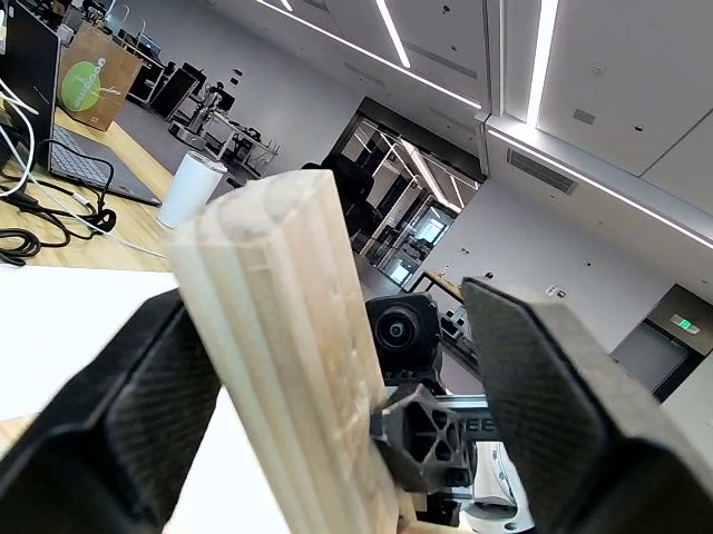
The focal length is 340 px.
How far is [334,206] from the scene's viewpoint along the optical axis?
0.087 m

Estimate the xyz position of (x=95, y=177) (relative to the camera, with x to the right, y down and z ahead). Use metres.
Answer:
(-0.559, -0.212, 0.731)

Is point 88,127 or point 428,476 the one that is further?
point 88,127

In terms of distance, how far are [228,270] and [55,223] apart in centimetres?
64.7

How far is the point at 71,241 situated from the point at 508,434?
65.1 cm

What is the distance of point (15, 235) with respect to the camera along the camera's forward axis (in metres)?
0.425

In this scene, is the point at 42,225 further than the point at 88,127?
No

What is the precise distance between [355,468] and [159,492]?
42mm

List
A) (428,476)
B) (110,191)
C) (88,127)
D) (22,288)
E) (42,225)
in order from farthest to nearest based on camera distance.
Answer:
1. (88,127)
2. (110,191)
3. (42,225)
4. (22,288)
5. (428,476)

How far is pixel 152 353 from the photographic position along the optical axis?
5.5cm

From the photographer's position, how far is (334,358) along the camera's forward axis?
76mm

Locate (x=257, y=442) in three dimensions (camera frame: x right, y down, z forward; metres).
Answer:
(-0.021, 0.036, 0.073)

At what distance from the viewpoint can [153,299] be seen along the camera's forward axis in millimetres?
64

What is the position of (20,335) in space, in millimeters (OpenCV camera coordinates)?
(-325, 59, 326)

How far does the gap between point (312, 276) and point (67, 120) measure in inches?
51.64

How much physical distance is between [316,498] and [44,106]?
79.4cm

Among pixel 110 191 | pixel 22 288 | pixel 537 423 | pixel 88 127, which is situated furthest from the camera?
pixel 88 127

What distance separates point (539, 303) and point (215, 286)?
2.50 inches

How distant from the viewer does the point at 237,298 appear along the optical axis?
0.205 feet

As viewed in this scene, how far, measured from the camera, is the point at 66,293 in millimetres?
411

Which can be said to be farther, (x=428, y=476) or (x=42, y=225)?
(x=42, y=225)

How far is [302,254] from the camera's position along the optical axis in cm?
6.8

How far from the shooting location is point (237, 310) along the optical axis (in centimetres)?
6.3
